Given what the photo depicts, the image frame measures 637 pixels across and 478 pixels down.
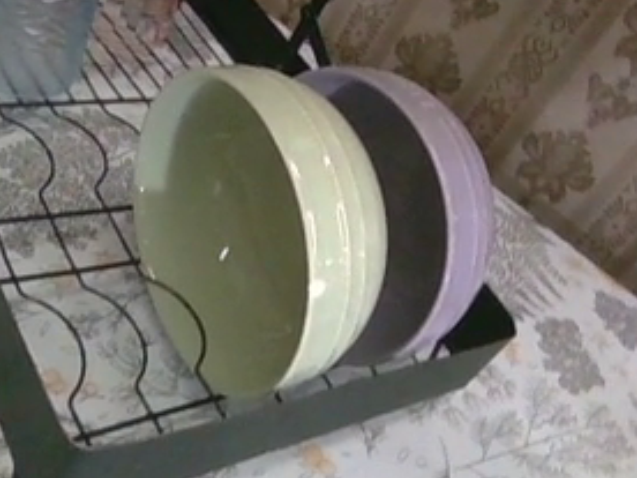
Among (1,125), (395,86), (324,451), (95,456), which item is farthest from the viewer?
(1,125)

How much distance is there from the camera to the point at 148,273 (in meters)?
0.465

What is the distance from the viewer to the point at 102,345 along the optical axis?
1.500ft

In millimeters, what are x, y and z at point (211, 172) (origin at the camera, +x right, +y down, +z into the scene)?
(-54, -34, 448)

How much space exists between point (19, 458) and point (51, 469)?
1.05 inches

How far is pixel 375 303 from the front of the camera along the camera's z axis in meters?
0.439

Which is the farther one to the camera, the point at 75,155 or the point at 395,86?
the point at 75,155

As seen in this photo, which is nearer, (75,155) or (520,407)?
(75,155)

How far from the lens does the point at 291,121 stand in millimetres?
374

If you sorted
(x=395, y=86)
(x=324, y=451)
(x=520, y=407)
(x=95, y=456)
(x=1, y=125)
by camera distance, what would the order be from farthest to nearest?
(x=520, y=407)
(x=1, y=125)
(x=324, y=451)
(x=395, y=86)
(x=95, y=456)

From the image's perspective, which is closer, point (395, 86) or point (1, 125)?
point (395, 86)

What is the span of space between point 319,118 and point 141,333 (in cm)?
14.5

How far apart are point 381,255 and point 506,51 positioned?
441 millimetres

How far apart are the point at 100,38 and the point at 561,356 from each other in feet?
1.276

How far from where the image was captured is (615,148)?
77.3cm

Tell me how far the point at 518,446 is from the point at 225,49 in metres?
0.345

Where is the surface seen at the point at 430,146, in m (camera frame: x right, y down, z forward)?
(0.050, -0.043, 0.420)

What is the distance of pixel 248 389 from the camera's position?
1.341ft

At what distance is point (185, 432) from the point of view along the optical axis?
360 mm

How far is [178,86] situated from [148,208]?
2.77 inches

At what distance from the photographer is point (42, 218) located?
1.527 feet

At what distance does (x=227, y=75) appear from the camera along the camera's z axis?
0.384 metres

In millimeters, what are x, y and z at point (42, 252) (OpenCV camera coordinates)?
(-148, 8, 470)
